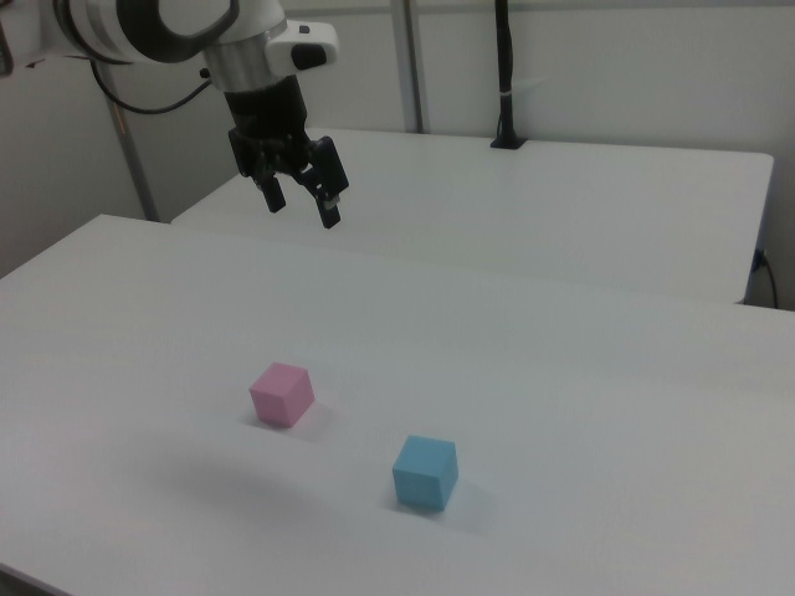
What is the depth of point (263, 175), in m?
0.845
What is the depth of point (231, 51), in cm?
70.3
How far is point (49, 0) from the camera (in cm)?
65.8
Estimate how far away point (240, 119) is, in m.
0.759
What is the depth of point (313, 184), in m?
0.793
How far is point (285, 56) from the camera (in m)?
0.718
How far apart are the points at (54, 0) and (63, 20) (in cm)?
1.8
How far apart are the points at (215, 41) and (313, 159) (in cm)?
14.4
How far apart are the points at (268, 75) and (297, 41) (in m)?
0.042
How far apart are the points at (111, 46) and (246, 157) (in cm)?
22.8
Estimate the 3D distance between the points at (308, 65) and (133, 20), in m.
0.175
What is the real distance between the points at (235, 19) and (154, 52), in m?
0.091
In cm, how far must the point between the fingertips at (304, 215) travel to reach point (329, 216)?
5.5
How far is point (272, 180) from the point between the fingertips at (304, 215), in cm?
5.7
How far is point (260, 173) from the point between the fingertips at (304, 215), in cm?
6.9
